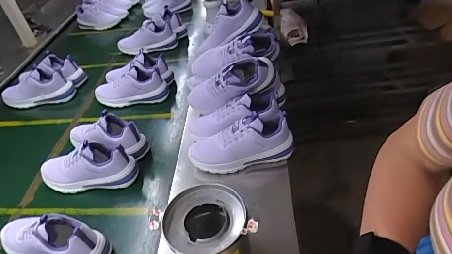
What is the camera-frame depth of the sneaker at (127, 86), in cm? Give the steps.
Opposite edges: (94, 92), (167, 83)
True span across the line of sight ≈ 24.1 cm
Span in pixels = √((167 - 94)² + (92 - 83)²) = 74 px
Focal length ≈ 320 px
Distance = focal length × true span / span in pixels = 320 × 24.1 / 74 = 104.2 cm
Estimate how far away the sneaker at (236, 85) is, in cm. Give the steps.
Opposite edges: (187, 102), (273, 65)
True span across the line of sight ≈ 23.9 cm
Span in pixels = √((273 - 187)² + (102 - 65)²) = 94 px
Distance = focal length × true span / span in pixels = 320 × 23.9 / 94 = 81.4 cm
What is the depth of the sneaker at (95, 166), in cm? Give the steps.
Opposite edges: (40, 172), (137, 162)
True span across the line of sight ≈ 23.8 cm
Span in pixels = √((137 - 40)² + (172 - 162)²) = 98 px
Distance = focal length × true span / span in pixels = 320 × 23.8 / 98 = 77.7 cm
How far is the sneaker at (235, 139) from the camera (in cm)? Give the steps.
Opposite edges: (188, 156), (291, 131)
True span across the line of sight ≈ 24.8 cm
Span in pixels = √((291 - 188)² + (156 - 131)²) = 106 px
Distance = focal length × true span / span in pixels = 320 × 24.8 / 106 = 74.9 cm
